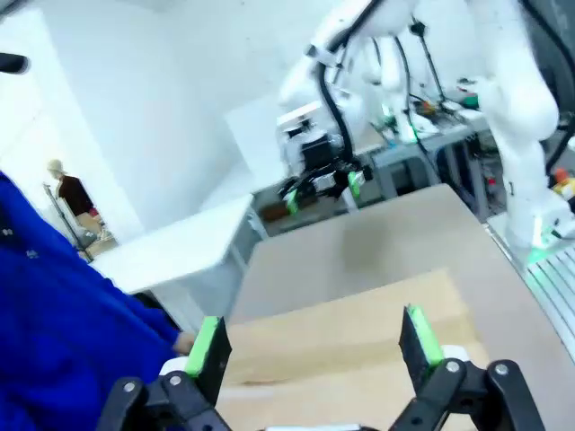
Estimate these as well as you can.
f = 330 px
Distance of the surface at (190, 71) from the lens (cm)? 265.6 cm
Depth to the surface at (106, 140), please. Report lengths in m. 1.672 m
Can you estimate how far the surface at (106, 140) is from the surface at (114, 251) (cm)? 65.4 cm
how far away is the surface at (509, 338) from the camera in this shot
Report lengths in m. 0.369 m
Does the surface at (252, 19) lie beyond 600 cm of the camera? no
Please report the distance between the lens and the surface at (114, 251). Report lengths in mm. 1606 mm
